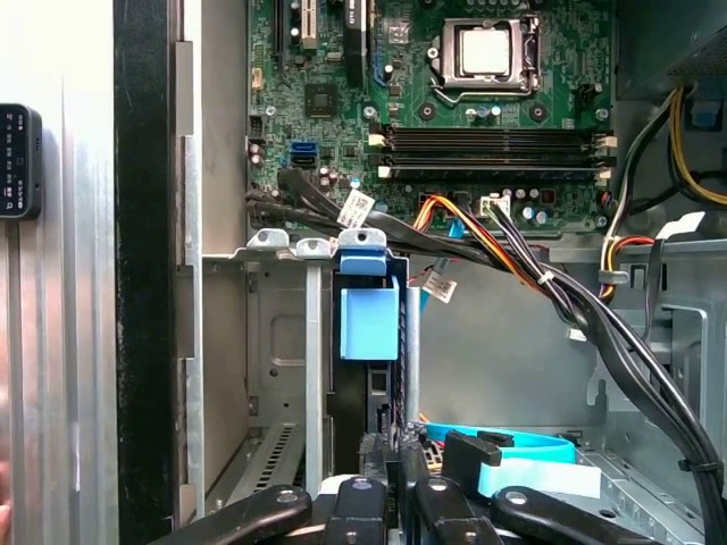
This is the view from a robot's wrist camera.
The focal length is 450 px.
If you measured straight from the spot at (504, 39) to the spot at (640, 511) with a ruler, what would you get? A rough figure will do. Just about 286 mm.
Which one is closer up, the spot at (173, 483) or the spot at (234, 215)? I'd say the spot at (173, 483).
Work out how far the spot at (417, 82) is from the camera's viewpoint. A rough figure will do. Maybe 299 mm.
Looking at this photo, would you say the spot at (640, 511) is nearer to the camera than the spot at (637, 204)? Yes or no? yes
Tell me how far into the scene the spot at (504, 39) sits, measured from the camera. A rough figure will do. Estimated at 295 mm.
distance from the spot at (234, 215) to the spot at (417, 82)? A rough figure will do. Around 150 mm.
